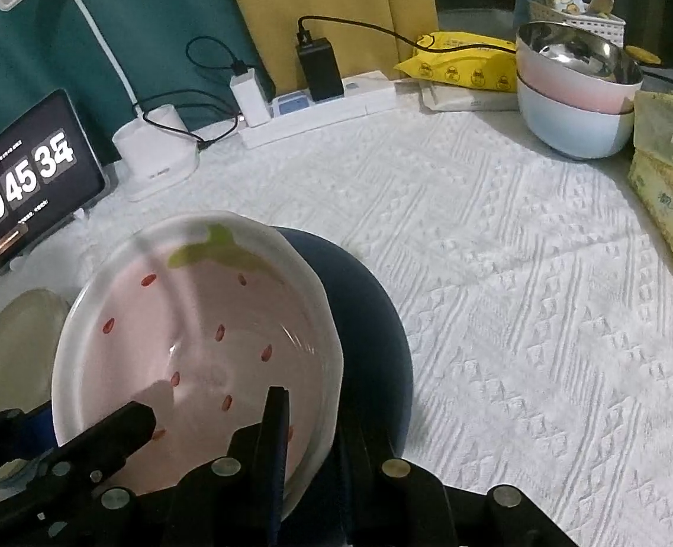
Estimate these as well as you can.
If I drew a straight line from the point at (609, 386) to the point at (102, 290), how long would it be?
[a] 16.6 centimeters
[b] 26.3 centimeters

b

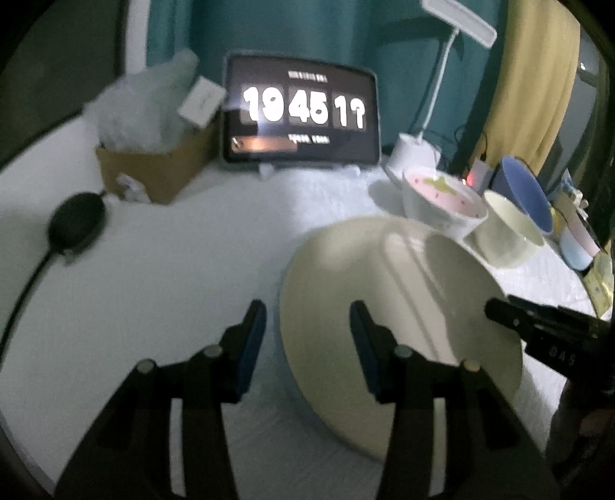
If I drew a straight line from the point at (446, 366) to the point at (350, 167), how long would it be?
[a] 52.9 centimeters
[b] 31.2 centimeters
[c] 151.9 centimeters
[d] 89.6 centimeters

b

